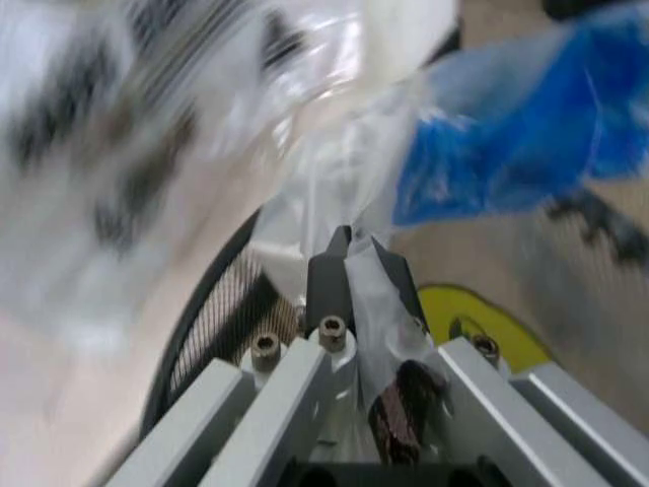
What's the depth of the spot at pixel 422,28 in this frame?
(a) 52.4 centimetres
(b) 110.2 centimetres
(a)
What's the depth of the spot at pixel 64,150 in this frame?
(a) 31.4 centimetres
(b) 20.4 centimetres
(b)
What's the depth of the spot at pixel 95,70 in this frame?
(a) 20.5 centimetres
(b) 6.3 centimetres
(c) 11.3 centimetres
(a)
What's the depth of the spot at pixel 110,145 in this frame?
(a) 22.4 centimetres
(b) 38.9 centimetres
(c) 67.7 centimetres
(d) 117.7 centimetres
(a)
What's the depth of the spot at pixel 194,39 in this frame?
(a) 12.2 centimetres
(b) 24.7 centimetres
(b)
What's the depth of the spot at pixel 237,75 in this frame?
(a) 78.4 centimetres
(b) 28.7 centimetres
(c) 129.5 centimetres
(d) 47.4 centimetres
(b)
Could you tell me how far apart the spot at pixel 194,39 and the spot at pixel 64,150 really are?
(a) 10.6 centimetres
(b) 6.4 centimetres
(a)
